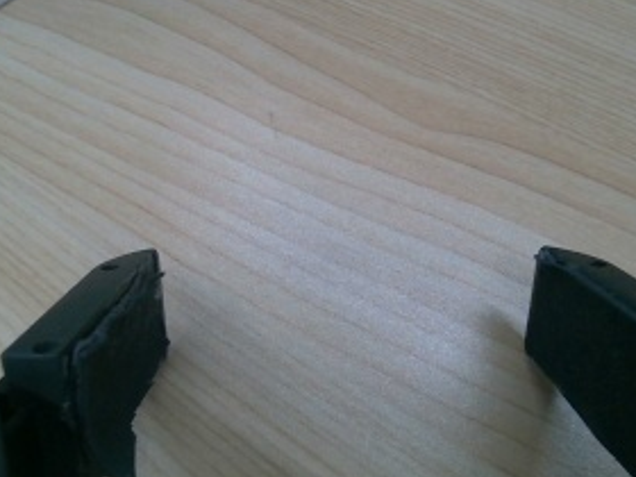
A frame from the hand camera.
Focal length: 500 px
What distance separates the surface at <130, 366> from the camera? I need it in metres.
0.072 metres
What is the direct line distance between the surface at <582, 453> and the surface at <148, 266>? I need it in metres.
0.088 metres
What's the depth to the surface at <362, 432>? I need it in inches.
3.7 inches
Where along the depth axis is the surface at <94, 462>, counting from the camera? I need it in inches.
2.4 inches
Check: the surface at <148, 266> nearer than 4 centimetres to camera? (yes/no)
no
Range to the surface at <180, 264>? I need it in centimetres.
11.2 centimetres
